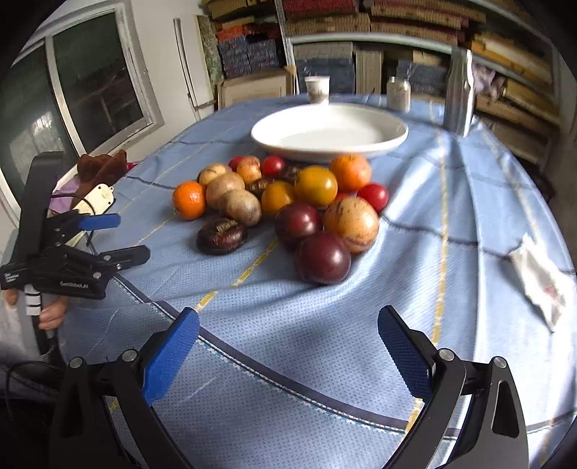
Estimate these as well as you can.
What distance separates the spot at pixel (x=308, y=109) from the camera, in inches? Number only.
15.8
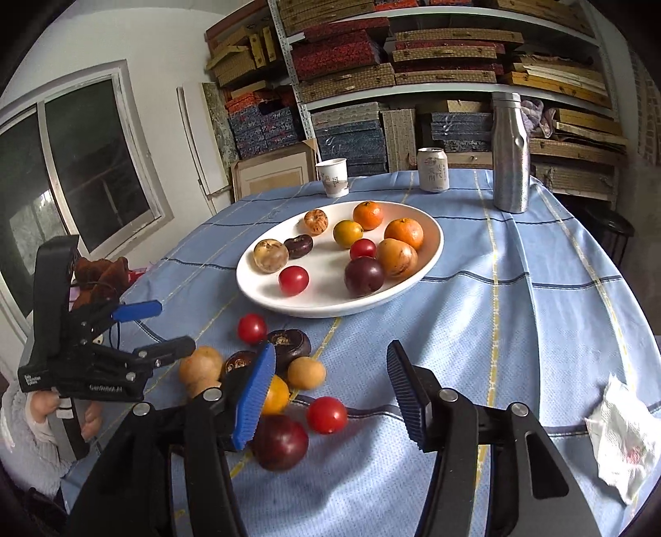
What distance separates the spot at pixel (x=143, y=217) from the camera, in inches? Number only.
46.2
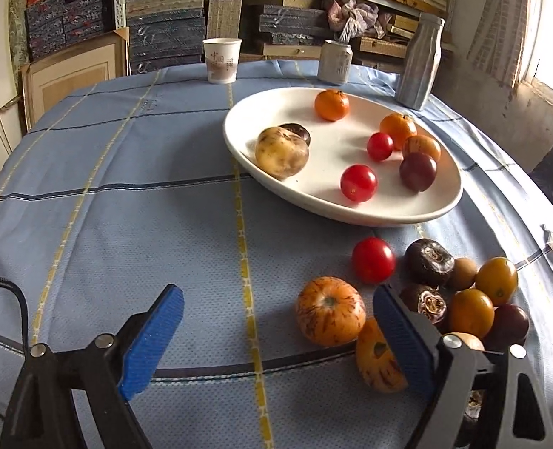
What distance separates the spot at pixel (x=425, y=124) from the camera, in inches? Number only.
15.5
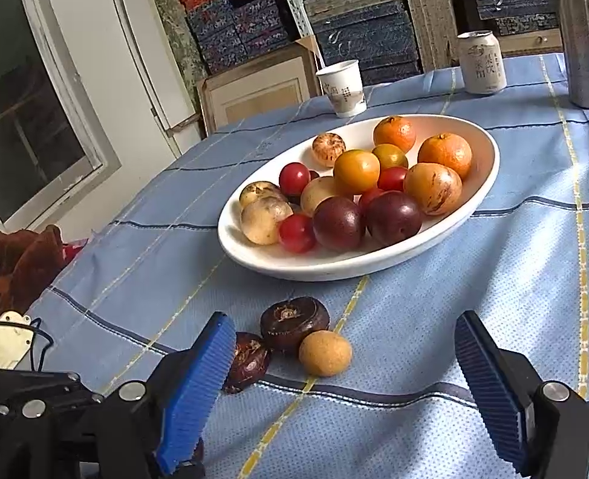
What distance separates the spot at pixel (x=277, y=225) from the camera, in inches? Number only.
11.9
